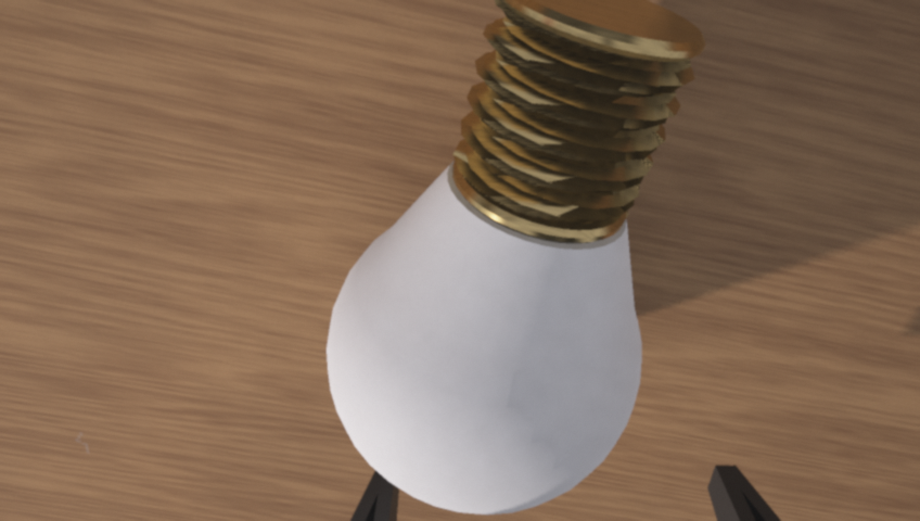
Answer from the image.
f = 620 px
Operator: How far ahead, along the approach direction, is pixel [684, 351] from the gripper fingers (meters)? Use a full sentence.
Robot: The remaining forward travel before the fingers are even with pixel [684, 351] is 0.023 m.
Operator: how much further does the gripper need to advance to be level with pixel [786, 442]
Give it in meters. Use a full sentence.
Robot: Moving straight along its axis, the tool tip reaches the level of pixel [786, 442] after 0.022 m.
Operator: With a tolerance of 0.01 m, is the gripper pointed at pixel [684, 351]? (yes/no)
Robot: No
Operator: Which one is less far from the gripper tips: the bulb @ [513, 267] or pixel [290, 1]? Use a full sentence.
Robot: Comparing distances from the fingertips to the bulb @ [513, 267] and to pixel [290, 1], the shorter one belongs to the bulb @ [513, 267].
